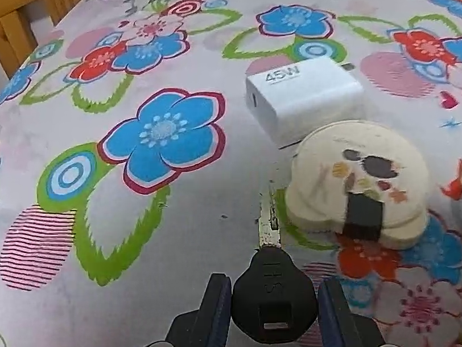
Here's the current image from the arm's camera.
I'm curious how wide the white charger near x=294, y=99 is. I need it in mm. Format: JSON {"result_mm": 64}
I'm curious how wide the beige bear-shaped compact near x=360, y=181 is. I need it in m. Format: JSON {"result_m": 0.070}
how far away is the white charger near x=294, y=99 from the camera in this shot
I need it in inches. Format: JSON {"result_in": 7.2}
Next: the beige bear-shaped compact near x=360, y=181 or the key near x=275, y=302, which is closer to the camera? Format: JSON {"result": "key"}
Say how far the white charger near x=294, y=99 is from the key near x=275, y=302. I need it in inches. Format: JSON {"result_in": 4.4}
